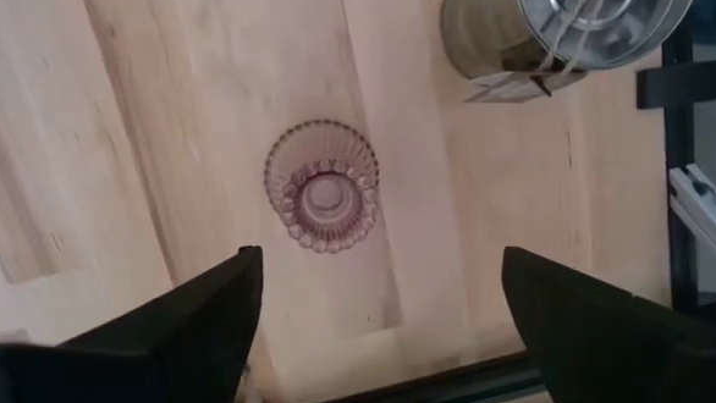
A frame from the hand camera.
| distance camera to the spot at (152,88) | 0.224 m. |
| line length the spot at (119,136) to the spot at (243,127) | 0.072 m. |
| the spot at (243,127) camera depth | 0.235 m. |
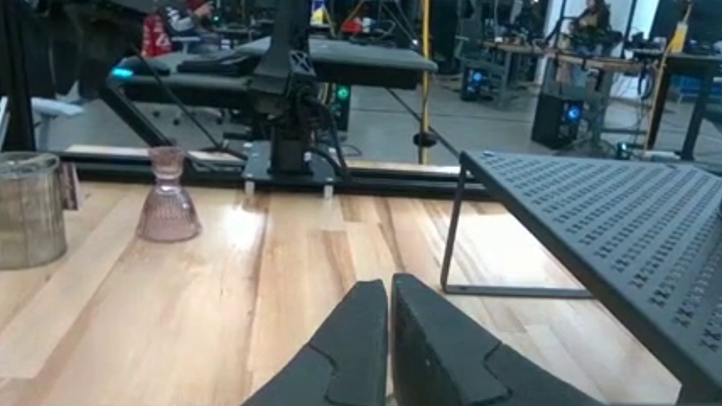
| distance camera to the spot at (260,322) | 0.438 m. |
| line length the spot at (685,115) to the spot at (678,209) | 3.638 m. |
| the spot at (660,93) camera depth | 3.009 m. |
